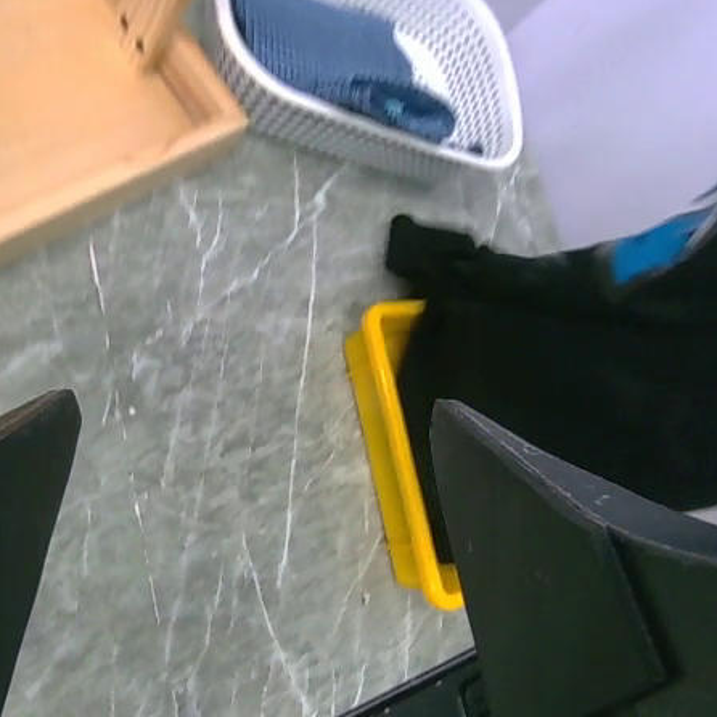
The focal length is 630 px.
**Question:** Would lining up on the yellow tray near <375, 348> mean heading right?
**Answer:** yes

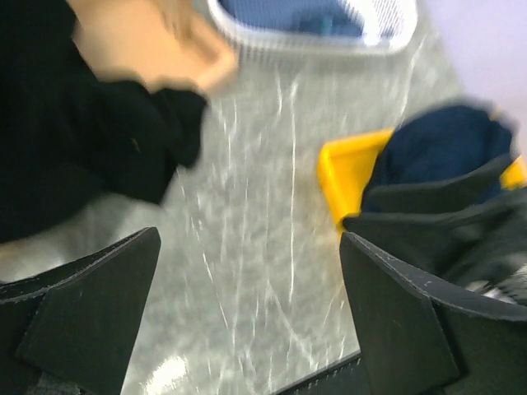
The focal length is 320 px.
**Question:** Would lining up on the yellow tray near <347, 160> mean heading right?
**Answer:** yes

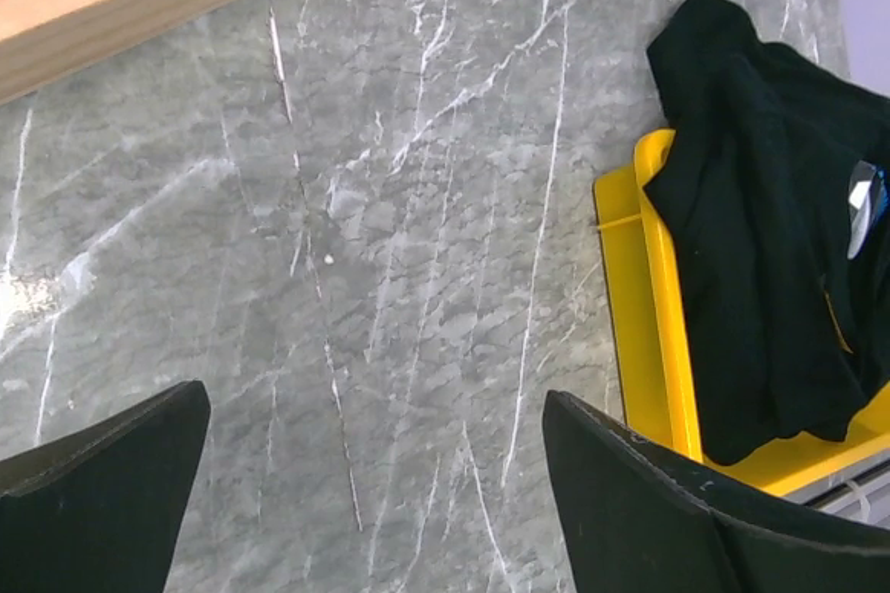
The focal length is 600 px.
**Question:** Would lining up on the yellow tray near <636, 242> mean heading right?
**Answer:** yes

